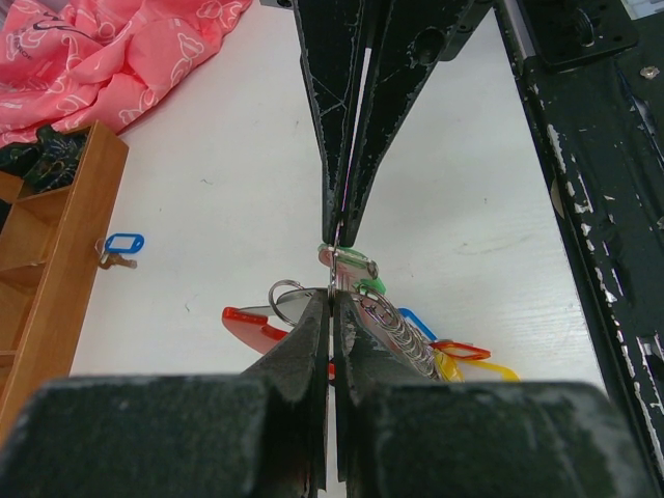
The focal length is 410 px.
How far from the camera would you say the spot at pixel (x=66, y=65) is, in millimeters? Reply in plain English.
Looking through the camera, the spot at pixel (x=66, y=65) is about 484 millimeters away.
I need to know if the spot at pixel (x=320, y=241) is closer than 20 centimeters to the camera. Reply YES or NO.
NO
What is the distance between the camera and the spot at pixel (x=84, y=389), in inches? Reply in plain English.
Along the camera's viewing axis, the spot at pixel (x=84, y=389) is 1.3 inches out.
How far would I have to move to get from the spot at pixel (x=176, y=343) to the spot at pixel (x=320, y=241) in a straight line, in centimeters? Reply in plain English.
As the crow flies, the spot at pixel (x=176, y=343) to the spot at pixel (x=320, y=241) is 15.1 centimeters.
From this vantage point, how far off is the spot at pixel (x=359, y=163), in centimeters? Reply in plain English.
Measured from the camera, the spot at pixel (x=359, y=163) is 12.8 centimeters away.
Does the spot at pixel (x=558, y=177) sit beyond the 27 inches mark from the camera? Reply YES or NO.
NO
